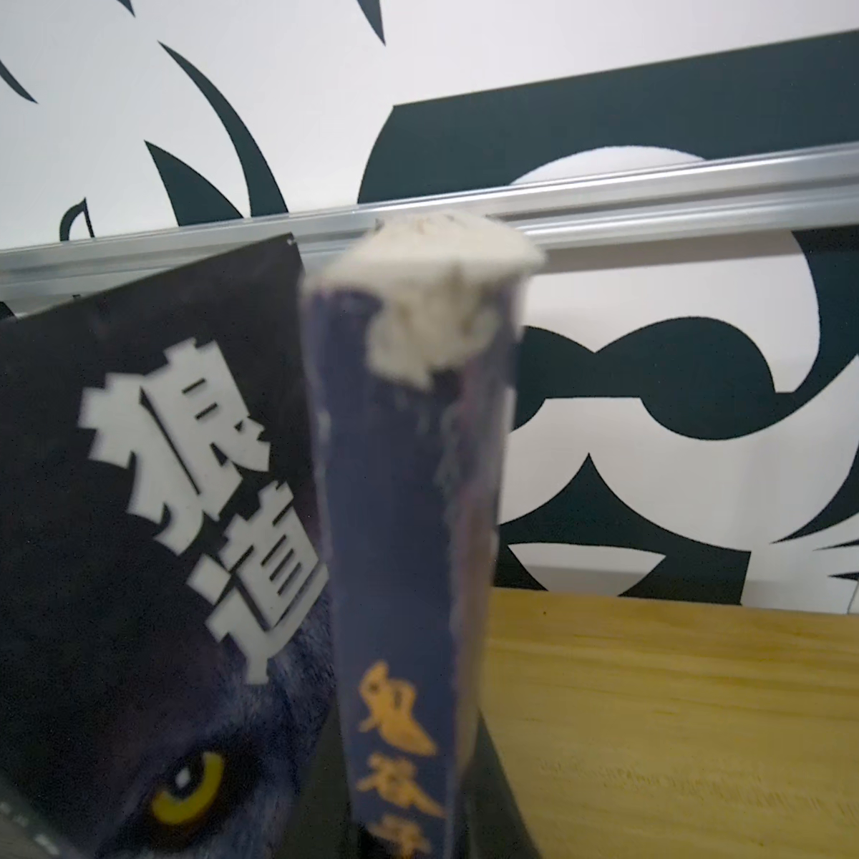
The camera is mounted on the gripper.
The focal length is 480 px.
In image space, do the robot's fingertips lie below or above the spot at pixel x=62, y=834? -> Above
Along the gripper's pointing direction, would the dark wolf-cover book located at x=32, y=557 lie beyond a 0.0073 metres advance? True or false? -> True
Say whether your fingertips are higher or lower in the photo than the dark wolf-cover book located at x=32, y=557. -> Lower
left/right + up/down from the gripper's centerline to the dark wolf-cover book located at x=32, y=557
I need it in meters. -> left by 0.081, up by 0.021
